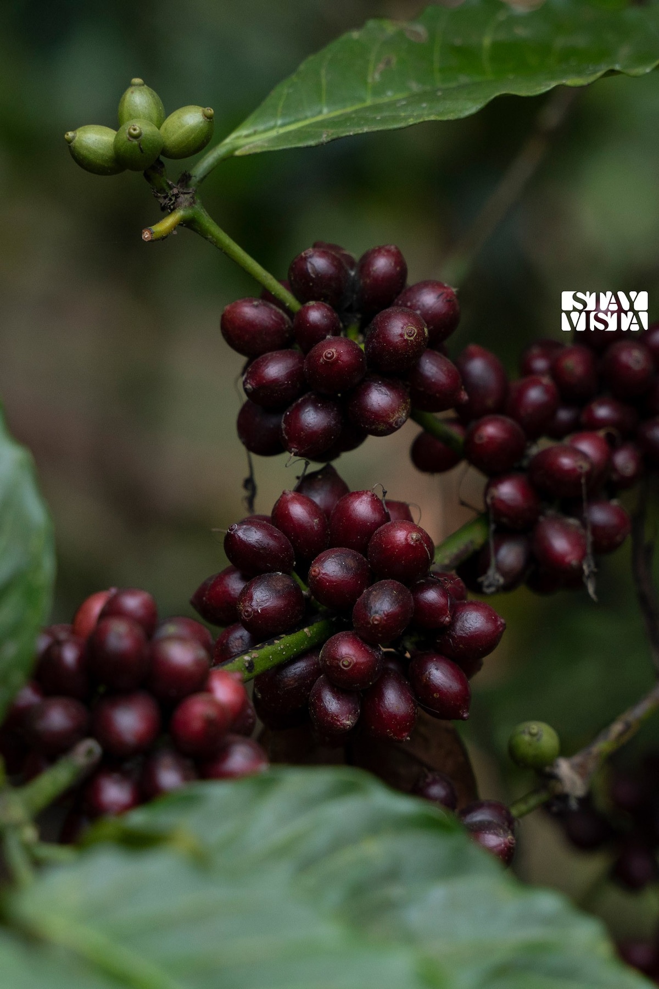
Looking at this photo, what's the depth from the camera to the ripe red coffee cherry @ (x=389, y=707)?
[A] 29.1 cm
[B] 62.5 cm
A
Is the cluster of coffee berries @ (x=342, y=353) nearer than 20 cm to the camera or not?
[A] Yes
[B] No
B
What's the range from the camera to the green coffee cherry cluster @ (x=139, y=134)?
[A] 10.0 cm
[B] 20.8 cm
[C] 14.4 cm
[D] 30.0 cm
D
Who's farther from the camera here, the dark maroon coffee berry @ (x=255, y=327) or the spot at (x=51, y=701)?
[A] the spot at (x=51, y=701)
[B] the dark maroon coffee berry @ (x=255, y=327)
B
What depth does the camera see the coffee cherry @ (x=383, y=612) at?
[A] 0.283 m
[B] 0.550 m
A
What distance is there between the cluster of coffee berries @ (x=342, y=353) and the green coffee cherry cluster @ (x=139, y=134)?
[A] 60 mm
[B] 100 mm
A
